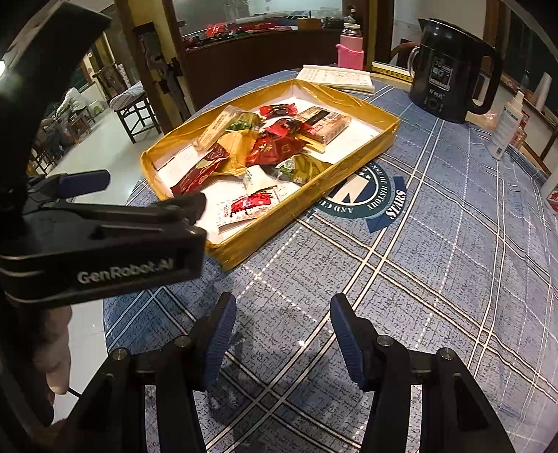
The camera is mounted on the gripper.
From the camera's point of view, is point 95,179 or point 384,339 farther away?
point 95,179
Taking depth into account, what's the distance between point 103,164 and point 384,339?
2.847 meters
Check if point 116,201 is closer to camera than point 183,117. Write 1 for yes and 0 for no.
0
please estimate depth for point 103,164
1.911 meters
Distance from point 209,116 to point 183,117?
1.162 meters
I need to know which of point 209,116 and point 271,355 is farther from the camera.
point 209,116
